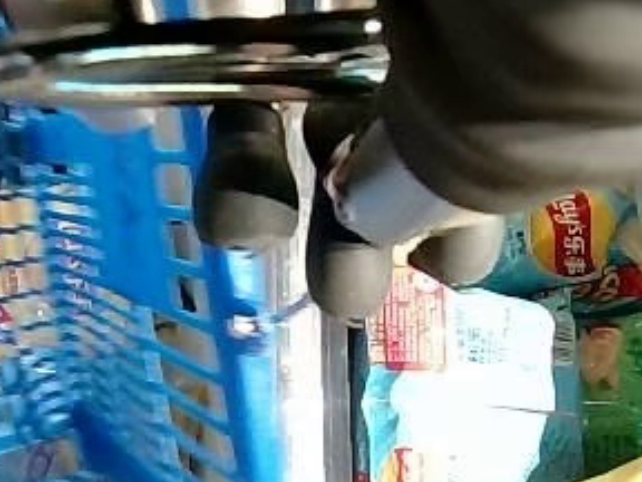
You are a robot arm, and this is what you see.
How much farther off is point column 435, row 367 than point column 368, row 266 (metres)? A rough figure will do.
0.37 m

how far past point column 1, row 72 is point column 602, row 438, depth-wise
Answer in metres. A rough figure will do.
0.47 m

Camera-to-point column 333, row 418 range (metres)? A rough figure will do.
0.47 m

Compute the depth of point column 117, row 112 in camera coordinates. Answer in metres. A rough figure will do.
0.12 m

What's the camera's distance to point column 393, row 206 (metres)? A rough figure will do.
0.10 m

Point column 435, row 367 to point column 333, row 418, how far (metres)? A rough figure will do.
0.08 m

